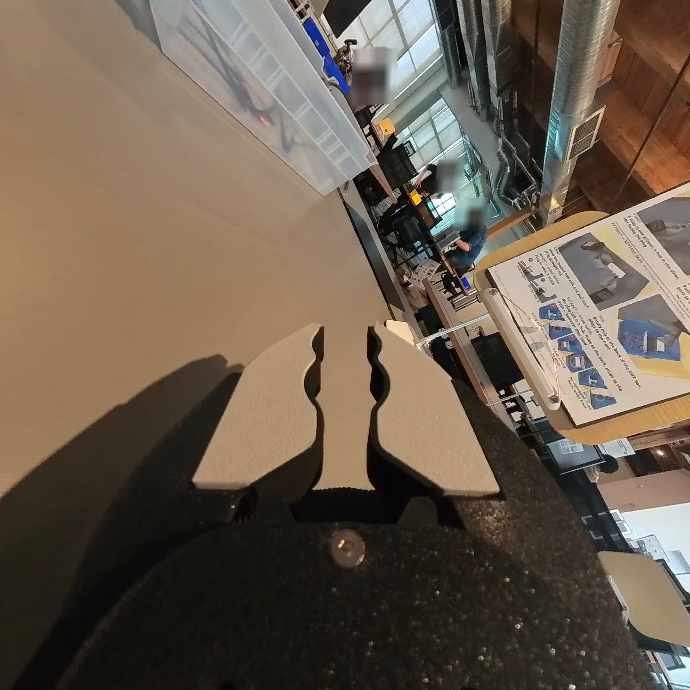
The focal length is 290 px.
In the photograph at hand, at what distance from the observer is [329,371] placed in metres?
0.27

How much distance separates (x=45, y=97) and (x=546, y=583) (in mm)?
280

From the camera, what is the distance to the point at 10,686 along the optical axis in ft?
0.24

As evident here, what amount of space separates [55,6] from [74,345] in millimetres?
247

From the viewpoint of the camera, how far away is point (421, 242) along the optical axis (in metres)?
4.52

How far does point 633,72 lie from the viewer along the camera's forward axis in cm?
335.9

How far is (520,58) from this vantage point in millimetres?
4901

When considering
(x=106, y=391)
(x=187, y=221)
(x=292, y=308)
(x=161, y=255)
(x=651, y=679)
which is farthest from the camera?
(x=292, y=308)

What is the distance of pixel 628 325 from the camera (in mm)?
432

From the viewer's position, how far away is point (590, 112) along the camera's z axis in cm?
328.1

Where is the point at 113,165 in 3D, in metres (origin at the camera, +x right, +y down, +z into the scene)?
(-0.137, -0.106, 0.171)

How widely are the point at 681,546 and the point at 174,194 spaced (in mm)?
7952

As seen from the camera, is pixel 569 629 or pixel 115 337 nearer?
pixel 569 629

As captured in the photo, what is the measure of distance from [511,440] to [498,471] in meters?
0.01

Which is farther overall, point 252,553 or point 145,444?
point 145,444

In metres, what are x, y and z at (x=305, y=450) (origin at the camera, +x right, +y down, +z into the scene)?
(-0.010, 0.026, 0.071)

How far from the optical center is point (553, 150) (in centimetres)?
395.9

